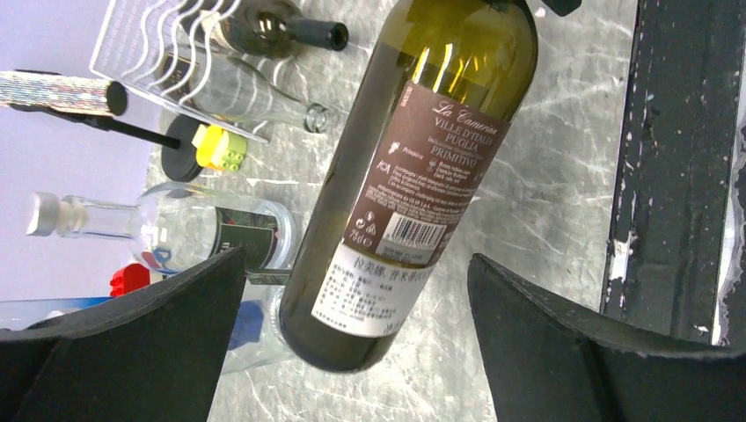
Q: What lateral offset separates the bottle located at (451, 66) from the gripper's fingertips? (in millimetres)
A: right: 38 millimetres
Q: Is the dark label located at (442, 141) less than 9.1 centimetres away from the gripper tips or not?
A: yes
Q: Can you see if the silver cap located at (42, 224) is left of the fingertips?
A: yes
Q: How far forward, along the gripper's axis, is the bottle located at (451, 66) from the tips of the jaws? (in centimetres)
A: 6.4 centimetres
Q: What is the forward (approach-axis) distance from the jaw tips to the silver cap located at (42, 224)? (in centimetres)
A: 8.4 centimetres
